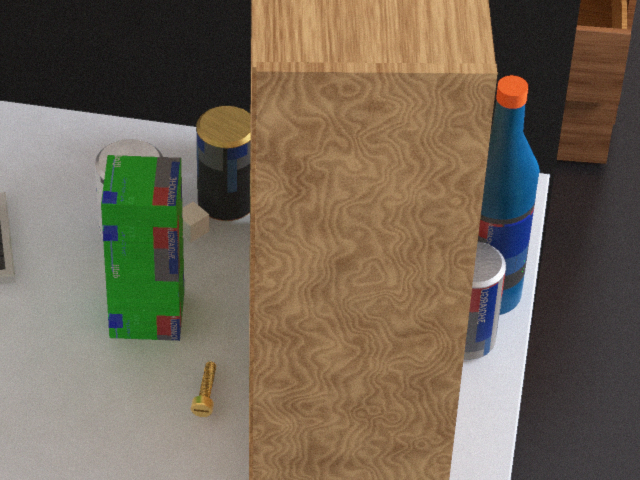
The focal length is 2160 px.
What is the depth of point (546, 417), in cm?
323.7
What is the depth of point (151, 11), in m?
2.778
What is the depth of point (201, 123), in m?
2.350
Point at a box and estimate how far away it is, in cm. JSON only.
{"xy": [143, 247], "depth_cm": 219.1}
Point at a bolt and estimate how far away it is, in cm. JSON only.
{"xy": [203, 399], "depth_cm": 221.1}
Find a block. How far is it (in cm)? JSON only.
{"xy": [194, 222], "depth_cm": 237.8}
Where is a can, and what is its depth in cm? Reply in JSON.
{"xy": [224, 162], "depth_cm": 234.7}
